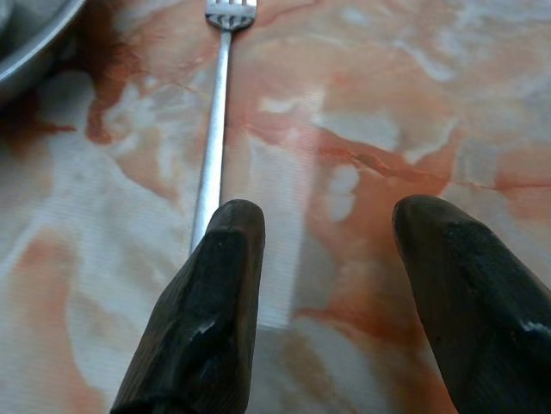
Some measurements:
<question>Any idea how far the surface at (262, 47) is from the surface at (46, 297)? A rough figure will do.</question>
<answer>0.13 m</answer>
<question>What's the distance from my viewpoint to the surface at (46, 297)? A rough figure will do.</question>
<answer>0.11 m</answer>
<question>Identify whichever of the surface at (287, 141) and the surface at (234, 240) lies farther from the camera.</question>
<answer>The surface at (287, 141)</answer>
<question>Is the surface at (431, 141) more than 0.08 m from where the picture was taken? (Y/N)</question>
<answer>Y</answer>
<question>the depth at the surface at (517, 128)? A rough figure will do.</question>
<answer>0.15 m</answer>
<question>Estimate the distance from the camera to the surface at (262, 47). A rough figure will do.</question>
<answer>0.16 m</answer>
